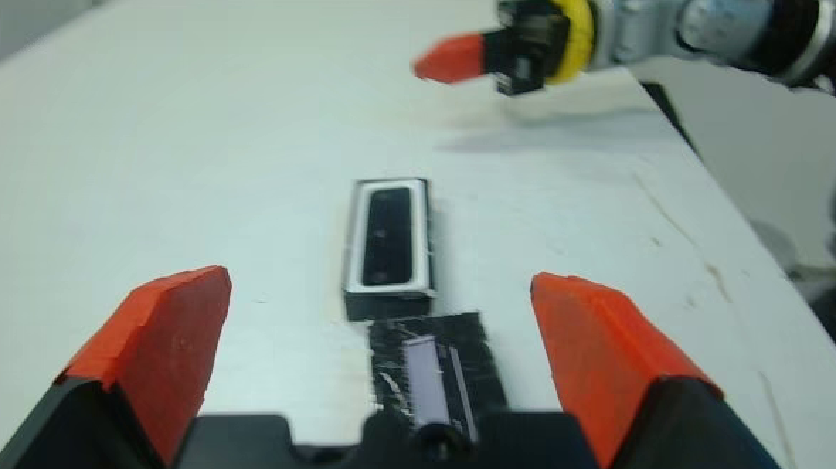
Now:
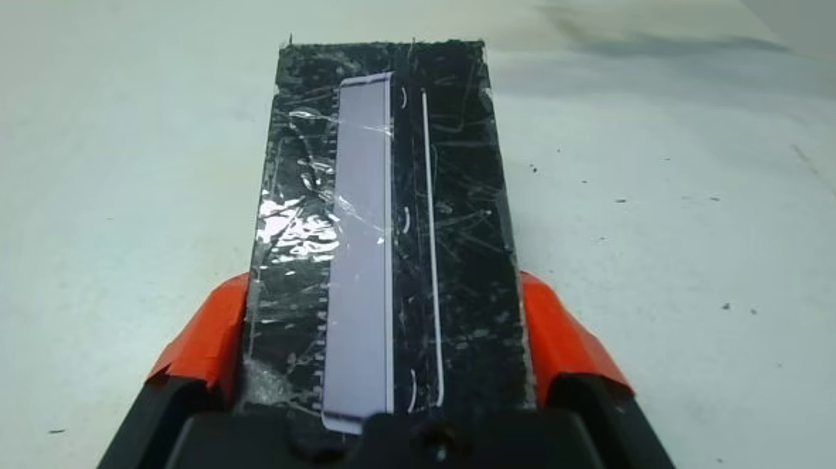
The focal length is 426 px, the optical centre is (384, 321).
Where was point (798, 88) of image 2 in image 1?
[653, 132]
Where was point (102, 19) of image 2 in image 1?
[252, 132]
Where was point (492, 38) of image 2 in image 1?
[461, 125]
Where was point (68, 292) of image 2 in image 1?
[265, 248]
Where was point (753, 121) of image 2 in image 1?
[608, 156]
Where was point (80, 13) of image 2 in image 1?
[239, 129]
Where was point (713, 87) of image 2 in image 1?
[590, 139]
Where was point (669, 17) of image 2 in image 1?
[579, 98]
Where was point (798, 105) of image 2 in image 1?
[646, 143]
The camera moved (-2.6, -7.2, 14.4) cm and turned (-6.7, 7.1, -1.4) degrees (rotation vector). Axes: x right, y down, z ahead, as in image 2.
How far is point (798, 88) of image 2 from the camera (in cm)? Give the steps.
Same point in image 1: (653, 132)
Lens distortion: too large to triangulate
Depth ≈ 20.0 cm
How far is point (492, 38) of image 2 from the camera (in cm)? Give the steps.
Same point in image 1: (461, 125)
Lens distortion: small
Corrected for the turn = (461, 125) rotated by (6.7, -7.1, 1.4) degrees = (416, 66)
Shift in x = 416 - 492 = -76 px
Pixels from centre = 416 - 384 = 32 px
Depth = (focal length * move right - pixels from centre * move ahead) / shift = (426 * (-2.6) - 32 * 14.4) / (-76) = (-1107.6 - 460.8) / (-76) = -1568.4 / (-76) = 20.6 cm
